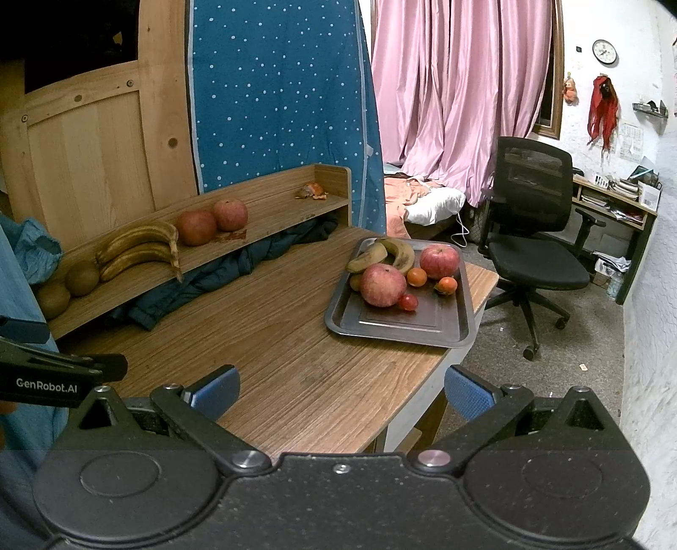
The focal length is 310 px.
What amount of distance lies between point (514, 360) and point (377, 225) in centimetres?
97.1

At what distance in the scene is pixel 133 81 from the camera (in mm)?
348

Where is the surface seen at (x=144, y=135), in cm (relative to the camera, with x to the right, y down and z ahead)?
(-33.2, -26.4, 41.1)

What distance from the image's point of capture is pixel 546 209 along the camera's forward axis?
1.34m

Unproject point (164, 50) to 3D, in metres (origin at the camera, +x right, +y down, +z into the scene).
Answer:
(-0.301, -0.410, 0.357)

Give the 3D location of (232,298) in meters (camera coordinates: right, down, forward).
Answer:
(-0.176, 0.012, 0.493)

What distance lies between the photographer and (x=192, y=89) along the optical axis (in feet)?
1.44

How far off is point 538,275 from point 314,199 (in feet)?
3.27

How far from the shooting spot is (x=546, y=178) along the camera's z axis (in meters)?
1.29

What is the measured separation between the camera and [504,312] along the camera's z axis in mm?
1594

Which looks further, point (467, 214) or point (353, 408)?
point (467, 214)

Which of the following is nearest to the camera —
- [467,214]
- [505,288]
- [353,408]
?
[353,408]

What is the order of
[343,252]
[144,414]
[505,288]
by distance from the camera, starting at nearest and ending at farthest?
[144,414]
[343,252]
[505,288]

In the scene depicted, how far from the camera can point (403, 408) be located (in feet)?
1.06

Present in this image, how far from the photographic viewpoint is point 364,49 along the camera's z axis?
62.9 cm

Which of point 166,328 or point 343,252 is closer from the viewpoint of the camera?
point 166,328

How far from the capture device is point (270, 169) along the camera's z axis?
0.65 m

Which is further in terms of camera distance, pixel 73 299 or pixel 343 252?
pixel 343 252

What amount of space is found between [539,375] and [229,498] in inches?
60.59

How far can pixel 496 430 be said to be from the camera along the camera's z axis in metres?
0.06

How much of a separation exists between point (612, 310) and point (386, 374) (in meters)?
2.16

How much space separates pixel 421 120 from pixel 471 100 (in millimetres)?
544

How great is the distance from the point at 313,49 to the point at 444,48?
2.20m
